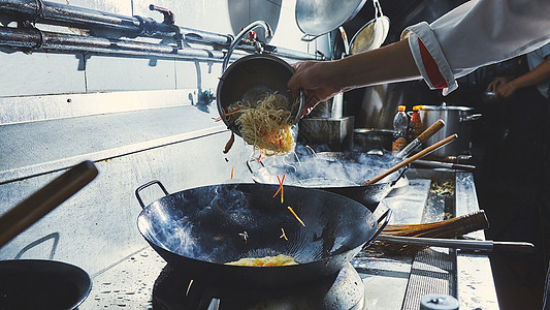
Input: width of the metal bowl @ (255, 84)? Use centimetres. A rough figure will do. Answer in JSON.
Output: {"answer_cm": 17}
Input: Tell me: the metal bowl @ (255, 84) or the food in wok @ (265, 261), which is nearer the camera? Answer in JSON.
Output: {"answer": "food in wok"}
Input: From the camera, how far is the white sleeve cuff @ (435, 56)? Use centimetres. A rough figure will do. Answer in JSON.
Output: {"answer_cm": 91}
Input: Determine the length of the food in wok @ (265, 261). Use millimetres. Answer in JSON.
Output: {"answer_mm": 120}
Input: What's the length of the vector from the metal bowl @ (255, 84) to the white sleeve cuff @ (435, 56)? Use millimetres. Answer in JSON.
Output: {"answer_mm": 391}
